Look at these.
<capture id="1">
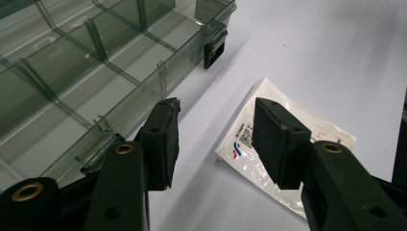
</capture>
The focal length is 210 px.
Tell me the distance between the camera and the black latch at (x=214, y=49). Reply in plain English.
The z-distance from the camera to the black latch at (x=214, y=49) is 0.164 metres.
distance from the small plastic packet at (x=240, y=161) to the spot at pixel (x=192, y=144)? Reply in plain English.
distance from the small plastic packet at (x=240, y=161) to the spot at pixel (x=192, y=144) is roughly 0.035 metres
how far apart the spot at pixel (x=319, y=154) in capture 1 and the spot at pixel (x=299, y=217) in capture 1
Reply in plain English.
The segment joining the spot at pixel (x=319, y=154) in capture 1 and the spot at pixel (x=299, y=217) in capture 1 has a length of 0.087 metres.
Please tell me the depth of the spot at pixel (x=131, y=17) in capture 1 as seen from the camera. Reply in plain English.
The image puts the spot at pixel (x=131, y=17) in capture 1 at a depth of 0.173 metres.
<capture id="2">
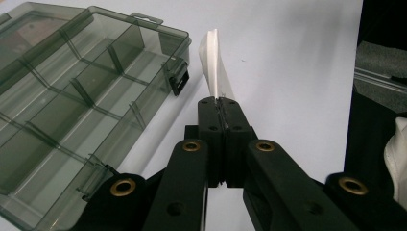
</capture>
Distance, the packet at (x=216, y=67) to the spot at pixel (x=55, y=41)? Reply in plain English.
Going straight from the packet at (x=216, y=67) to the spot at pixel (x=55, y=41) covers 0.199 metres.
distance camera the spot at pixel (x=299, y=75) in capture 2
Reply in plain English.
The spot at pixel (x=299, y=75) in capture 2 lies at roughly 0.236 metres from the camera.
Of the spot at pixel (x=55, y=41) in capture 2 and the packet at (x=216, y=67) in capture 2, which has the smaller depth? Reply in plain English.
From the camera's viewpoint, the closer of the spot at pixel (x=55, y=41) in capture 2 and the packet at (x=216, y=67) in capture 2 is the packet at (x=216, y=67) in capture 2.
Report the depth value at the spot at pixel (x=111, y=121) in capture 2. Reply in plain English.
The image puts the spot at pixel (x=111, y=121) in capture 2 at a depth of 0.202 metres.
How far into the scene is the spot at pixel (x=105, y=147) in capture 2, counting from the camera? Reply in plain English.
The spot at pixel (x=105, y=147) in capture 2 has a depth from the camera of 0.150 metres.
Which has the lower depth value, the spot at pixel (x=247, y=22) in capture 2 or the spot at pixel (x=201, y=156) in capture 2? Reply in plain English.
From the camera's viewpoint, the closer of the spot at pixel (x=247, y=22) in capture 2 and the spot at pixel (x=201, y=156) in capture 2 is the spot at pixel (x=201, y=156) in capture 2.
